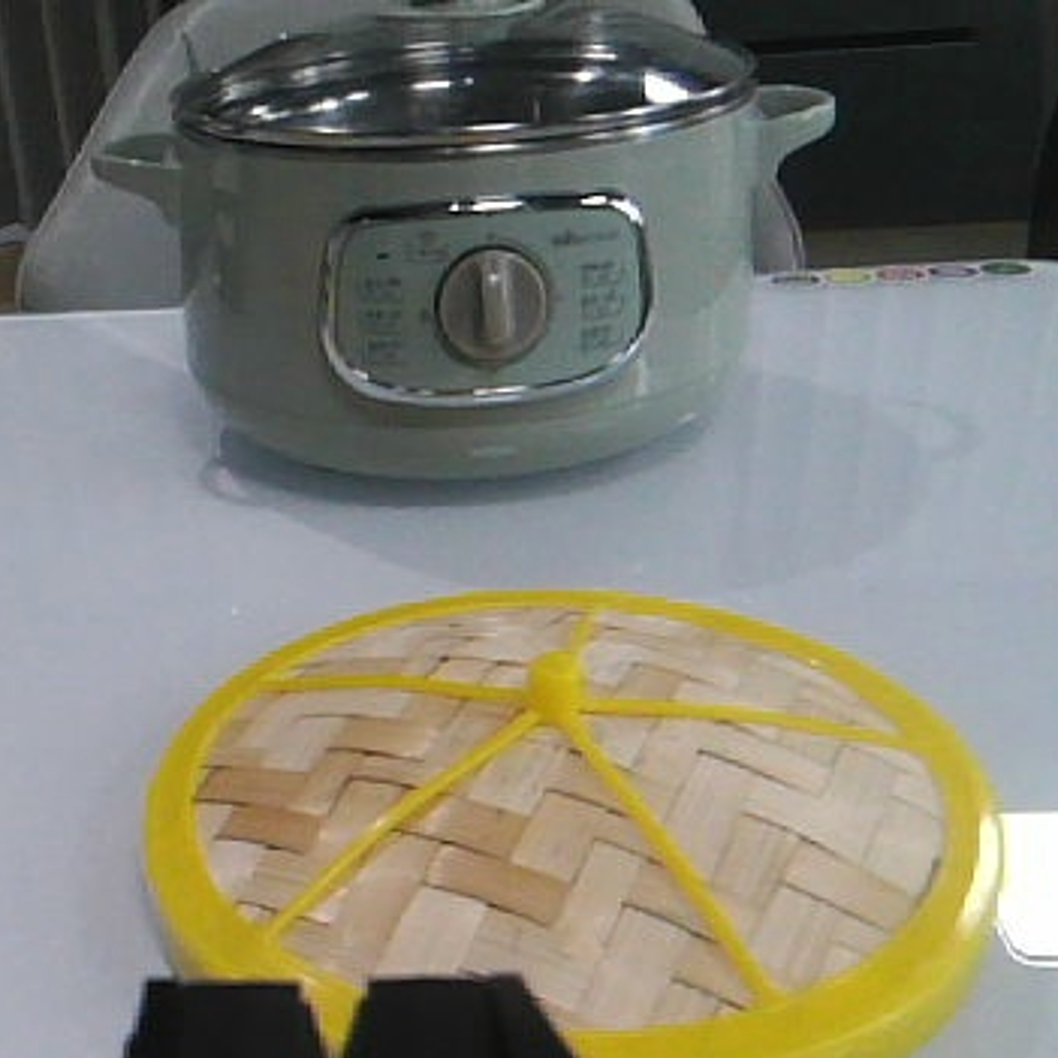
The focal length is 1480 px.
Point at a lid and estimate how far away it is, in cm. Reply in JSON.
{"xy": [667, 812], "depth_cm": 35.1}
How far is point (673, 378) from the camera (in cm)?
57.4
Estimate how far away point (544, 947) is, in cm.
32.4
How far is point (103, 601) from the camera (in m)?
0.544
